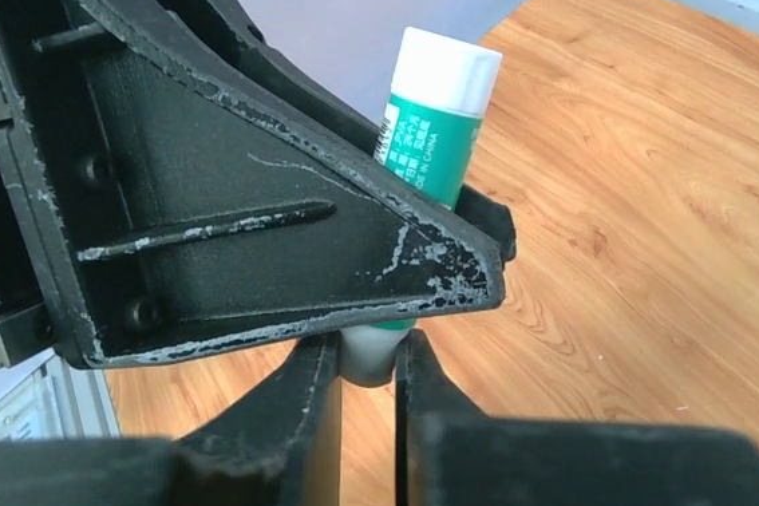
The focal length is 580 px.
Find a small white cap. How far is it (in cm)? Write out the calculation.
Location: (446, 67)
Edge pixels: (398, 60), (492, 87)
Apparent size = sqrt((492 - 398)**2 + (87 - 60)**2) = 98 px
Actual size ~ 1.8 cm
Depth = focal length * actual size / apparent size = 580 * 1.8 / 98 = 10.7 cm
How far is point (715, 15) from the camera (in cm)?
54.0
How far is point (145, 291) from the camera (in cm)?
11.9
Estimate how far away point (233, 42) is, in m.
0.131
